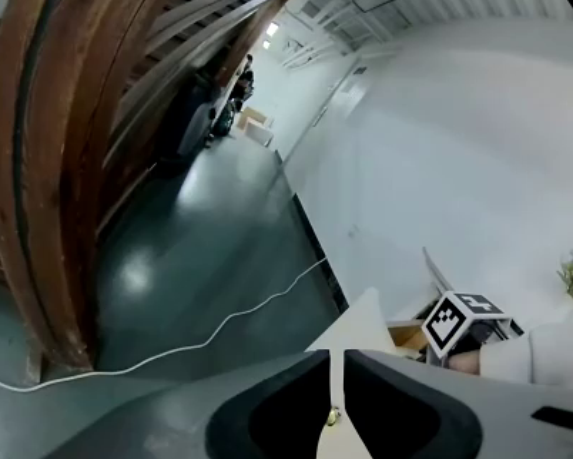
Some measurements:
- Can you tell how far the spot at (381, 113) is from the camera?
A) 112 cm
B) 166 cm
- B) 166 cm
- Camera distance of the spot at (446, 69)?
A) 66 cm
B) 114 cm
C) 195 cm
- B) 114 cm
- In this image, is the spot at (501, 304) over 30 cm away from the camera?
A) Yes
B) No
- A) Yes
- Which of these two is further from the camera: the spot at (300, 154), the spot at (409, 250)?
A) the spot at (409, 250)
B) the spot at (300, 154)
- B) the spot at (300, 154)
